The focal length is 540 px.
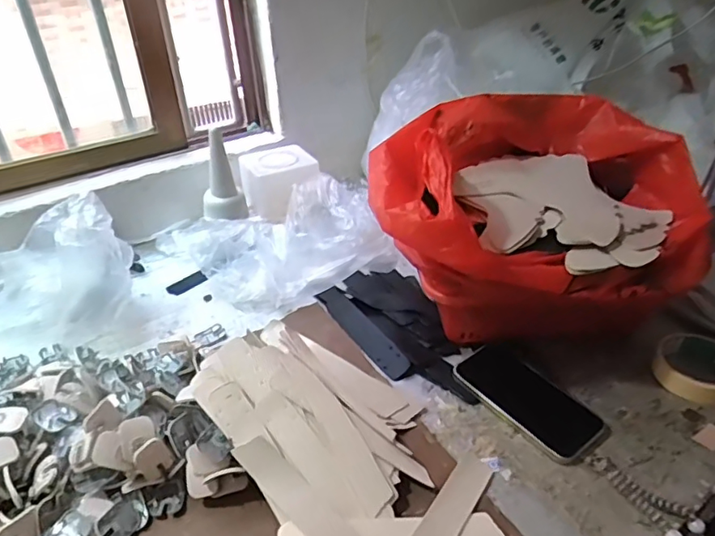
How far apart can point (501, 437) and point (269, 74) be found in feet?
2.31

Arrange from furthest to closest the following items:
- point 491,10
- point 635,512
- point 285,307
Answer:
point 491,10 → point 285,307 → point 635,512

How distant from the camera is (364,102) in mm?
1019

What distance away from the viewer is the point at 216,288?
798mm

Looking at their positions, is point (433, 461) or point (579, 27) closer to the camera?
point (433, 461)

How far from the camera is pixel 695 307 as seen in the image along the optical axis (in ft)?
2.29

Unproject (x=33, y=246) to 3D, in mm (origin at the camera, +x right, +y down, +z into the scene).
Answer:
(-419, -28, 697)

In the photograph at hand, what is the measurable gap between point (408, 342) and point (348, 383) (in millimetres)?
107

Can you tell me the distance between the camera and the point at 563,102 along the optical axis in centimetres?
73.8

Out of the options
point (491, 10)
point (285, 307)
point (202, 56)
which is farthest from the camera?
point (491, 10)

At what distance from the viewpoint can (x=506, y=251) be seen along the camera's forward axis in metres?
0.55

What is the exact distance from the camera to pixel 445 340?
2.235 feet

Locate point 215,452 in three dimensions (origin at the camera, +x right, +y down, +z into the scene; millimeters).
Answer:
(-134, 174, 509)

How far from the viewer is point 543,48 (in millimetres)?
1063

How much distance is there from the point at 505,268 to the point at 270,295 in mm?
356

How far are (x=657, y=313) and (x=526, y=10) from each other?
2.224ft

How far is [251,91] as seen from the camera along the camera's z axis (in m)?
1.01

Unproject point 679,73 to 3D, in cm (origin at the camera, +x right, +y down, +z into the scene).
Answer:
(65.3, -39.5, 110.5)

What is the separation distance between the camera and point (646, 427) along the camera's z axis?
578mm

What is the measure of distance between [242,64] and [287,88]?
119 millimetres

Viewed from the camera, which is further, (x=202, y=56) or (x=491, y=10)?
(x=491, y=10)

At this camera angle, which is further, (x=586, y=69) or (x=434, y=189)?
(x=586, y=69)

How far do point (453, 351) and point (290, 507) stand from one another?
28.3cm
